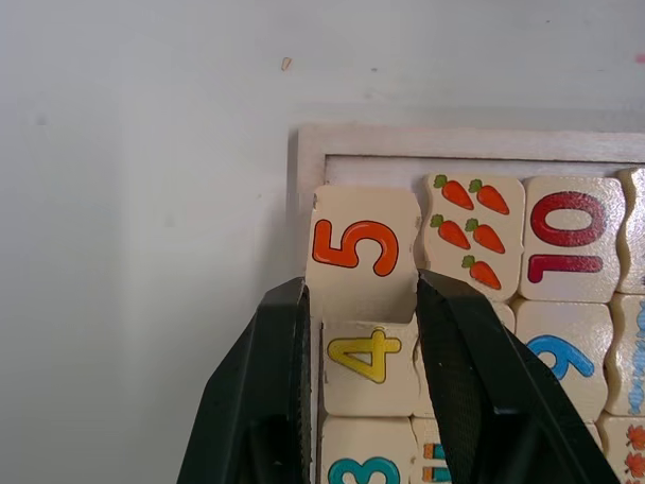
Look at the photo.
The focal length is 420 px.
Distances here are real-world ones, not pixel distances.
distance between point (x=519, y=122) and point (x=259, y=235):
0.082 m
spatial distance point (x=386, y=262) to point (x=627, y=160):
0.079 m
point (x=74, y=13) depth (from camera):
0.123 m
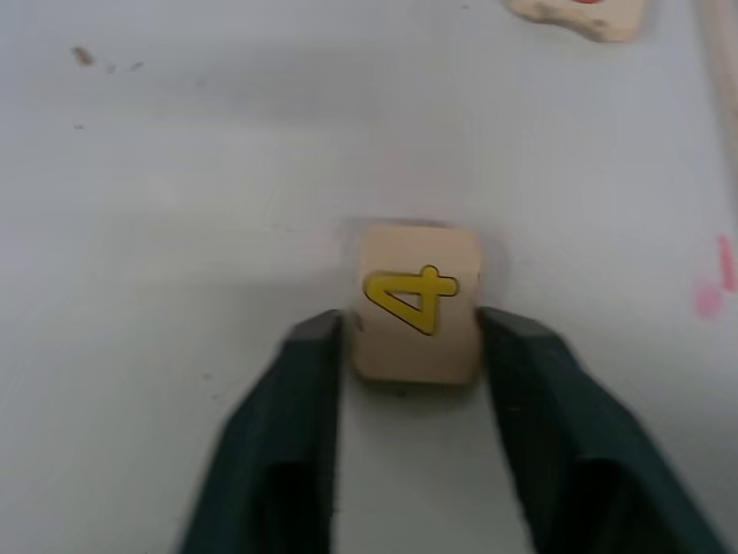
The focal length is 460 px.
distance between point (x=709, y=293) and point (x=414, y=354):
0.076 m
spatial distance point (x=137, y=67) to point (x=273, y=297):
0.080 m
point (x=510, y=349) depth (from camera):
0.083 m
